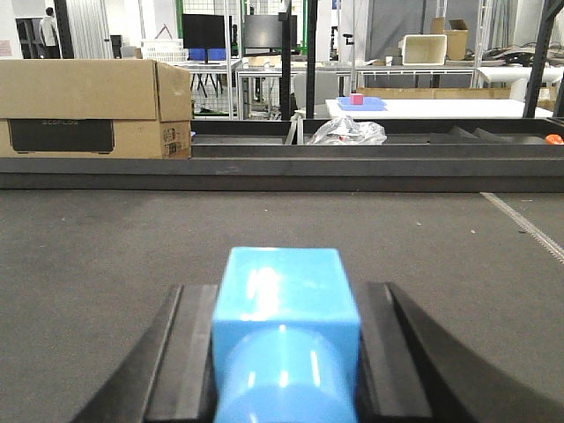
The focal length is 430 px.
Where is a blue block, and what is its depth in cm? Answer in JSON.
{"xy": [286, 326], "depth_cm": 8.7}
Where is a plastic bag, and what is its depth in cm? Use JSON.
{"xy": [341, 131], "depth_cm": 170.9}
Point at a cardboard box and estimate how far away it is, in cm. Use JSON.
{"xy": [122, 109], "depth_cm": 98.7}
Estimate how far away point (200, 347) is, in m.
0.089
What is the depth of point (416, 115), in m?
2.151
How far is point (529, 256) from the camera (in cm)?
71.4
